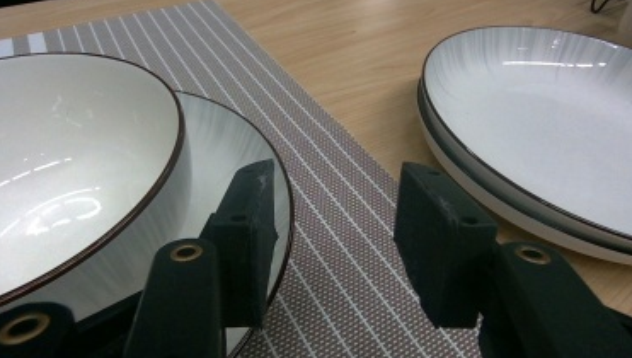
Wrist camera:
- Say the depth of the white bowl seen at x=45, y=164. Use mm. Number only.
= 156
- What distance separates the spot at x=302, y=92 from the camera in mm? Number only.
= 263
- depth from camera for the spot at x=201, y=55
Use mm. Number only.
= 291
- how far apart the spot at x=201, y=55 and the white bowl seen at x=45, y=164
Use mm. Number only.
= 165
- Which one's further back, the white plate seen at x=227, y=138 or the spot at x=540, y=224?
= white plate seen at x=227, y=138
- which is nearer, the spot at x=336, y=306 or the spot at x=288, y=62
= spot at x=336, y=306
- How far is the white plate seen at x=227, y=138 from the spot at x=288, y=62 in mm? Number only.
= 121
